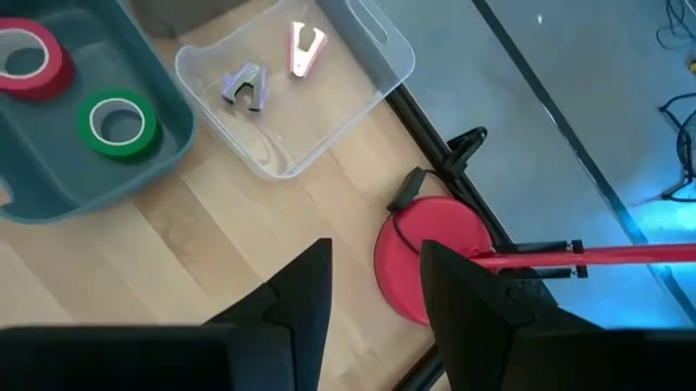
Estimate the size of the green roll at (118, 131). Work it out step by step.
Actual span ~ 6.2 cm
Endpoints: (118, 90), (118, 158)
Span in pixels = 158 - 90 = 68 px
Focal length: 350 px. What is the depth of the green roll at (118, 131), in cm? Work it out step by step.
Distance = focal length * actual span / span in pixels = 350 * 6.2 / 68 = 31.9 cm
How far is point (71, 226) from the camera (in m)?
0.309
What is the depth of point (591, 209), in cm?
172.3
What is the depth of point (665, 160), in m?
1.943
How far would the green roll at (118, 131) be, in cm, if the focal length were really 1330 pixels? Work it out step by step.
Distance = focal length * actual span / span in pixels = 1330 * 6.2 / 68 = 121.3 cm
